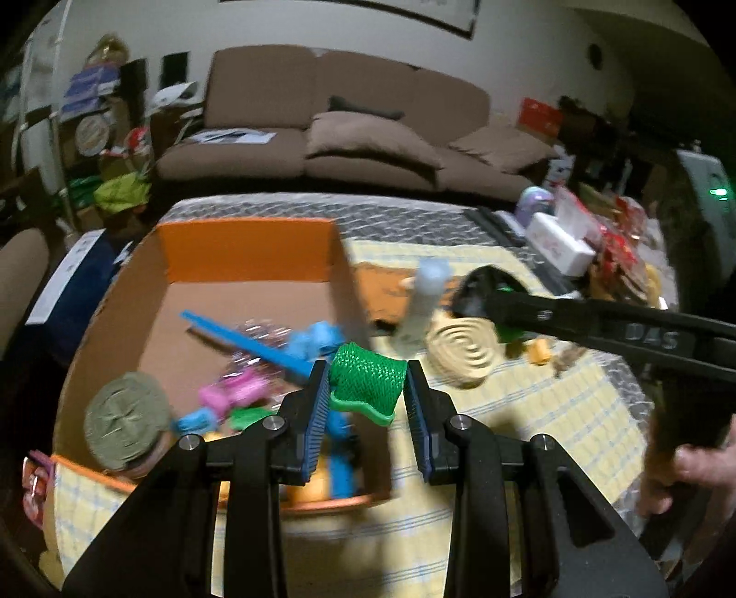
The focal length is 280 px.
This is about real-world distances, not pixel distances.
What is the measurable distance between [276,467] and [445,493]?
213mm

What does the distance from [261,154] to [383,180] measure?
47.7 centimetres

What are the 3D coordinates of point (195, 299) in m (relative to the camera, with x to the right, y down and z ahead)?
(-0.221, 0.003, 0.321)

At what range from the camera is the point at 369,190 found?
3.545ft

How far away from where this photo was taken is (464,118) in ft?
4.877

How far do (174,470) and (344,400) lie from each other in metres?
0.075

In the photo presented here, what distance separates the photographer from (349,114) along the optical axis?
1.019 meters

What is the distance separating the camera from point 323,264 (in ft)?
1.208

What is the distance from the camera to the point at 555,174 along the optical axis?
161.8cm

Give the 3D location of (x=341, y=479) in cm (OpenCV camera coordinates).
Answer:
(-1.6, 11.6, 15.3)

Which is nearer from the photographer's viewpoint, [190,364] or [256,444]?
[256,444]

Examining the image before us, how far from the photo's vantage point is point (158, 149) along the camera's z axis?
78.3 cm

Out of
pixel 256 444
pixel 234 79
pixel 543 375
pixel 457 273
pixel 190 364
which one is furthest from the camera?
pixel 234 79

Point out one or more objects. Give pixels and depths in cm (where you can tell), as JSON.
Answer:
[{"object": "green mesh roller", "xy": [368, 384]}, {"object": "orange cardboard box", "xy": [243, 250], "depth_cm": 33.1}]

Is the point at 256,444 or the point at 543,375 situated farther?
the point at 543,375

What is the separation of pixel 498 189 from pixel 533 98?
55.19 inches

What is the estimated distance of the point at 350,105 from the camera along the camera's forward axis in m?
1.133

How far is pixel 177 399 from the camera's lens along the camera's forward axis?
22.2cm
